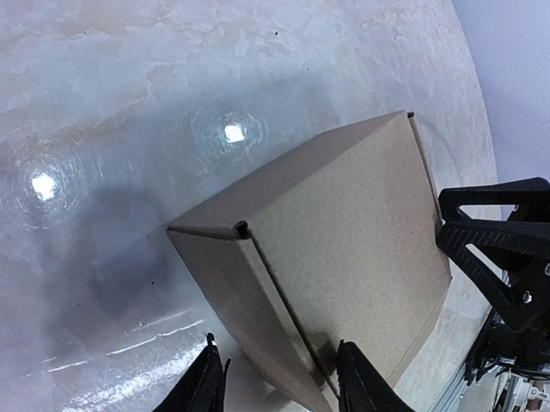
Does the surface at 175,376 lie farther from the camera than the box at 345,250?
Yes
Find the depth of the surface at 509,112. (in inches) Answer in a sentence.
The surface at 509,112 sits 17.6 in from the camera.
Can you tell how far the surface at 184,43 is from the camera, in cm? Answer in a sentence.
The distance from the camera to the surface at 184,43 is 12.9 cm.
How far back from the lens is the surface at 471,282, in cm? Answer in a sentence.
From the viewpoint of this photo, the surface at 471,282 is 35.4 cm away.
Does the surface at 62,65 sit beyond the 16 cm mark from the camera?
No
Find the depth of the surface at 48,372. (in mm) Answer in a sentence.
From the viewpoint of this photo, the surface at 48,372 is 88 mm away.
